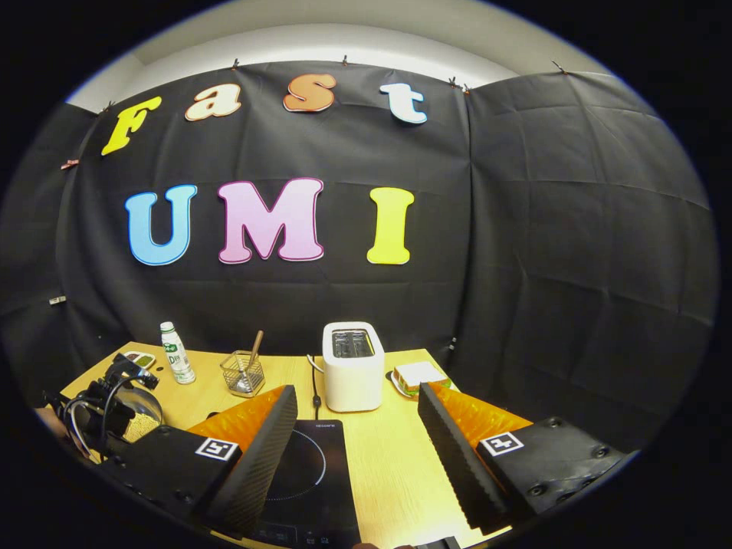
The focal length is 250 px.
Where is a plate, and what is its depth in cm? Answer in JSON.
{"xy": [398, 388], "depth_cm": 57.0}
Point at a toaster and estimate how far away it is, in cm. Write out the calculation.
Location: (354, 365)
Edges: (323, 367), (384, 367)
Span in the image = 384 - 323 = 61 px
True span ≈ 12.3 cm
Distance = focal length · true span / span in the image = 250 · 12.3 / 61 = 50.4 cm
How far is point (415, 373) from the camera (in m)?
0.574
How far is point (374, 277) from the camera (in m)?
0.929
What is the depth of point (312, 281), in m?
0.883
